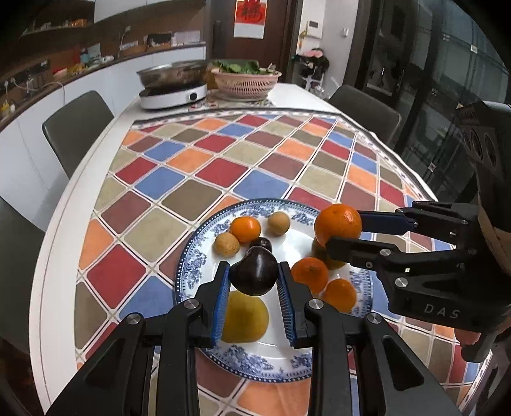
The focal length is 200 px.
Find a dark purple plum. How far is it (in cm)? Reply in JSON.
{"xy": [254, 275], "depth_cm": 10.8}
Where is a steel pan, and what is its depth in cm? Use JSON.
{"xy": [174, 82], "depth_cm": 47.3}
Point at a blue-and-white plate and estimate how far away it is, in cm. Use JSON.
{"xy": [204, 253], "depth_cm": 21.2}
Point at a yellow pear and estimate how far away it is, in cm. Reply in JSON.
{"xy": [246, 317], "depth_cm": 14.0}
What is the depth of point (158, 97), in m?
0.48
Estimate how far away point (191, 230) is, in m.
0.24
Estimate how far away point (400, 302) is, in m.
0.07
